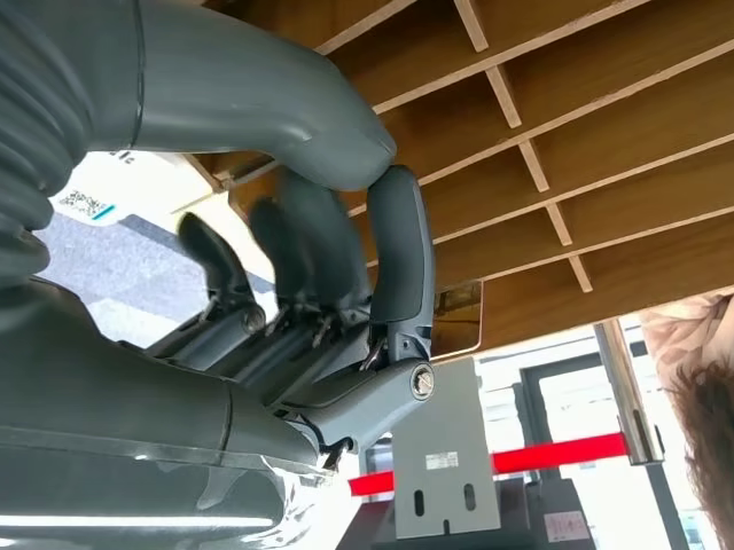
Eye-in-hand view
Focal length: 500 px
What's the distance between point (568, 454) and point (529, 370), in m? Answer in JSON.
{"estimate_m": 2.74}
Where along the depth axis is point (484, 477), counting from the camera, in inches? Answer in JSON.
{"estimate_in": 38}
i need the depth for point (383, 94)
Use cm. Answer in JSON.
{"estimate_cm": 15}
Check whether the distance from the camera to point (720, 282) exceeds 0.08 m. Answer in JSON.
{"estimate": true}
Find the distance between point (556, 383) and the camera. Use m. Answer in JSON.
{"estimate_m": 3.67}
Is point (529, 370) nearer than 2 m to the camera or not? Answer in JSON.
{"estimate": false}
